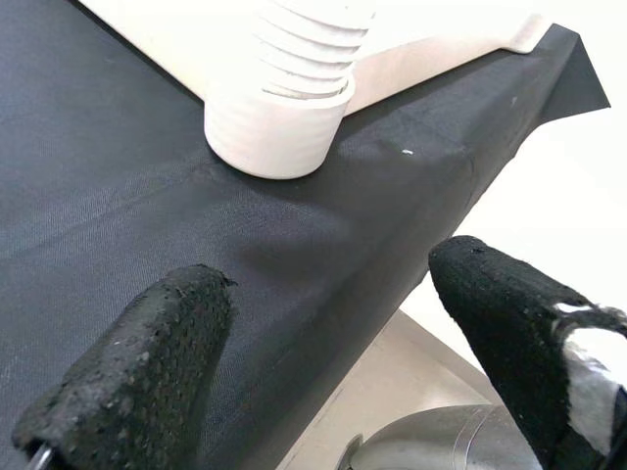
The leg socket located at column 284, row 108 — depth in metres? About 0.134 metres.
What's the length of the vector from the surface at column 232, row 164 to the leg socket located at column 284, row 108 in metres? About 0.039 metres.
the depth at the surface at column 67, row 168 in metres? About 0.143 metres.
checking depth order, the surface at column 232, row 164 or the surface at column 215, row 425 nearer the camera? The surface at column 215, row 425.
